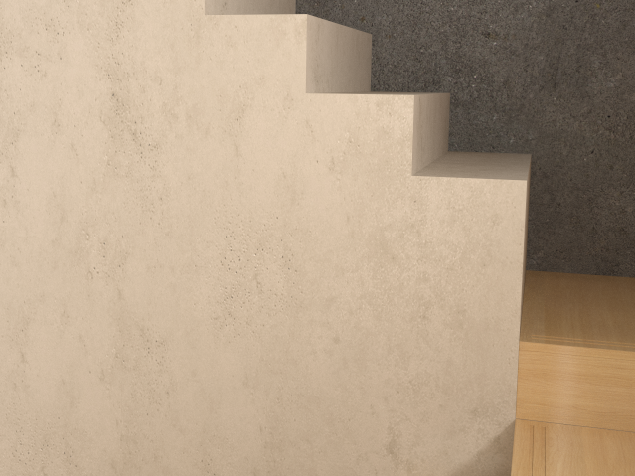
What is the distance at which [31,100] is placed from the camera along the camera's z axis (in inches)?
86.3

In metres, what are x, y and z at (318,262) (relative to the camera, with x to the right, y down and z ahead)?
(0.00, 0.06, 2.08)

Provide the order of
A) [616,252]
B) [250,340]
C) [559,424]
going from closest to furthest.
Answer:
[559,424], [250,340], [616,252]

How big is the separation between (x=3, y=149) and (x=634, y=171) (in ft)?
5.87

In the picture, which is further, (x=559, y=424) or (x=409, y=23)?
(x=409, y=23)

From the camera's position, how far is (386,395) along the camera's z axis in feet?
6.86

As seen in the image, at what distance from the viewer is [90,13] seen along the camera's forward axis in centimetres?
212

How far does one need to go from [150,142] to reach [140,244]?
0.26 m

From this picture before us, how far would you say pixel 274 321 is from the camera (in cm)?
213

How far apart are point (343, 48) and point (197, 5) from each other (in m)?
0.48

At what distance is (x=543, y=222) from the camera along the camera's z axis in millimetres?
2721

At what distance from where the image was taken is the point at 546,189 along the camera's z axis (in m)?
2.70

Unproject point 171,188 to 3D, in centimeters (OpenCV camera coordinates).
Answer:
(-36, -12, 214)

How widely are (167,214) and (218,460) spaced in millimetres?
631

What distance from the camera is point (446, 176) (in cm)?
199

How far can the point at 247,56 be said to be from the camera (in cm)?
204

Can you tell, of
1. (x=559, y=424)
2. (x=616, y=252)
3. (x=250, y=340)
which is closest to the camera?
(x=559, y=424)

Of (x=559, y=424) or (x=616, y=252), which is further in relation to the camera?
(x=616, y=252)

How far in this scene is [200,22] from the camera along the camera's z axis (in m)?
2.05

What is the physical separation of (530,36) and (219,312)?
1271mm

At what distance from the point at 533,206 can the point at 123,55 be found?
4.36ft

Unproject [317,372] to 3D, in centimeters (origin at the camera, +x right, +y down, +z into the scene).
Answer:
(0, 32, 212)
